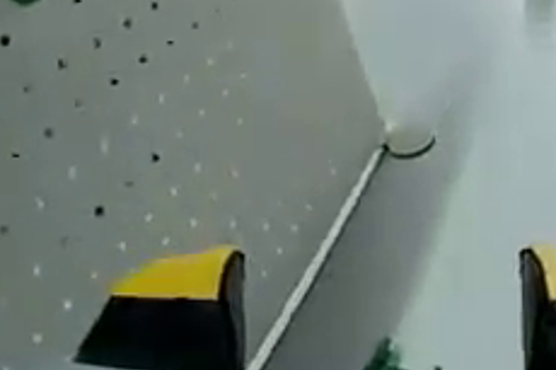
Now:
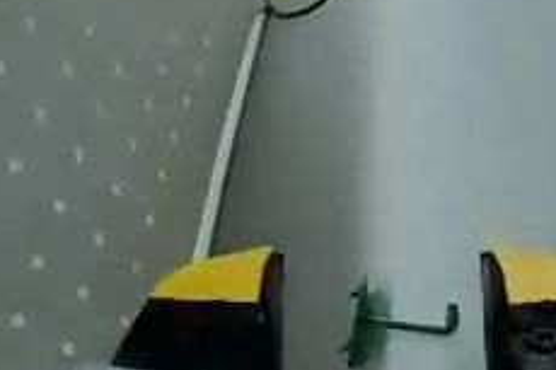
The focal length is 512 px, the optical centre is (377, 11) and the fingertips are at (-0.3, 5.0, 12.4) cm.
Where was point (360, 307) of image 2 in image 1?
[378, 353]
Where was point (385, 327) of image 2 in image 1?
out of view
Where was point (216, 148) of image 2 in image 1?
[317, 250]
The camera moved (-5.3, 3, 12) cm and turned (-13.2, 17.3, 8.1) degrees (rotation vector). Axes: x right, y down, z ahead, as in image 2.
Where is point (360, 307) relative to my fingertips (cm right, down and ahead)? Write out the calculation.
In image 1: (378, 353)
Lens distortion: too large to triangulate
Depth by eye ≈ 18.6 cm
Right of the camera ≈ -0.7 cm
Down from the camera ≈ 12.2 cm
Offset = (right, down, depth) - fingertips = (-0.7, 12.2, 18.6) - (-0.3, 5.0, 12.4) = (-0.4, 7.2, 6.2) cm
Between the fingers? no
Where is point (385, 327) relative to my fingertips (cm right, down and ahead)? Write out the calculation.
In image 1: out of view, so can't triangulate
Depth by eye ≈ 18.8 cm
Right of the camera ≈ 0.4 cm
Down from the camera ≈ 13.4 cm
Offset = (right, down, depth) - fingertips = (0.4, 13.4, 18.8) - (-0.3, 5.0, 12.4) = (0.7, 8.4, 6.4) cm
Between the fingers? no
